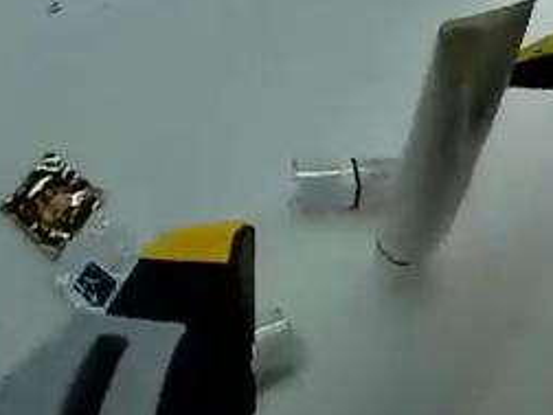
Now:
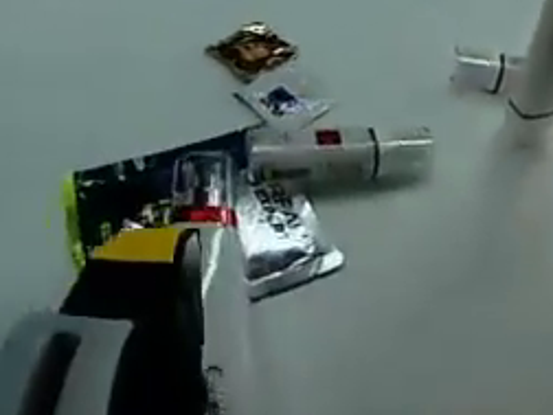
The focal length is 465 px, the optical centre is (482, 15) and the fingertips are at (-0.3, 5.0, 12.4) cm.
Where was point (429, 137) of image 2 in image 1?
[281, 317]
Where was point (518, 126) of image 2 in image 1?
[392, 273]
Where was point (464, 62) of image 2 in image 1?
[306, 178]
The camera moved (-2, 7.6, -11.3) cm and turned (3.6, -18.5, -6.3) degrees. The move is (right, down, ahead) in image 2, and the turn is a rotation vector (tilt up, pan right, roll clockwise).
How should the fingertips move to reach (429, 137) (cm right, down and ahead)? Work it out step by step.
Match in image 1: (281, 317)
Lens distortion: too large to triangulate
Depth ≈ 30.3 cm
Right of the camera ≈ -3.6 cm
Down from the camera ≈ 8.1 cm
From the fingertips = (right, down, depth) - fingertips = (-3.6, 8.1, 30.3) - (-0.3, 5.0, 12.4) = (-3.3, 3.1, 17.9) cm
Would the fingertips close on that exact spot? no
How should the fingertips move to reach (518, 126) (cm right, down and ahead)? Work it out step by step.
Match in image 1: (392, 273)
Lens distortion: too large to triangulate
Depth ≈ 34.4 cm
Right of the camera ≈ 2.8 cm
Down from the camera ≈ 8.3 cm
From the fingertips = (right, down, depth) - fingertips = (2.8, 8.3, 34.4) - (-0.3, 5.0, 12.4) = (3.1, 3.3, 22.0) cm
Would the fingertips close on that exact spot? no
